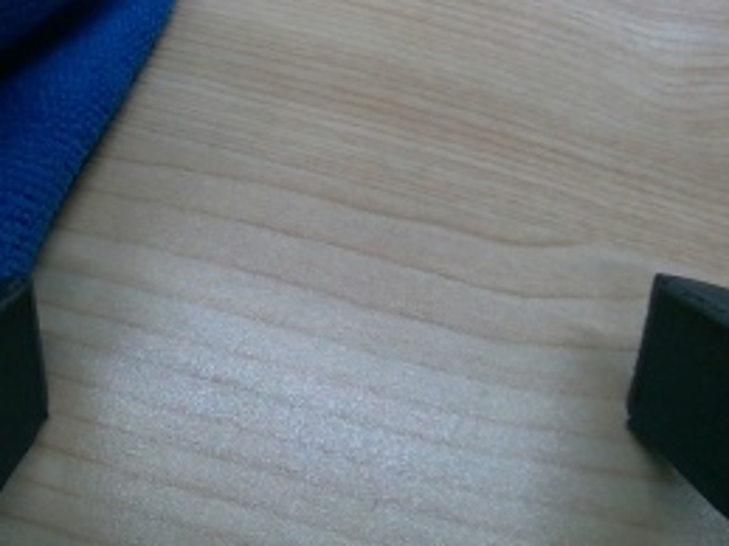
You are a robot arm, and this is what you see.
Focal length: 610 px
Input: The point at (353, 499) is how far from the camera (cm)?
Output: 9.2 cm
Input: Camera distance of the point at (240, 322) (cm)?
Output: 10.2 cm
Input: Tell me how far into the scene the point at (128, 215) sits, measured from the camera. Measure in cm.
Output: 10.8 cm
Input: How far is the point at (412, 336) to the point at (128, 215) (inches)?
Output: 2.2 in
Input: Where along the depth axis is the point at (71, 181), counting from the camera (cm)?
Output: 10.7 cm
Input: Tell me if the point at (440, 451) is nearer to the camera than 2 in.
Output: Nope
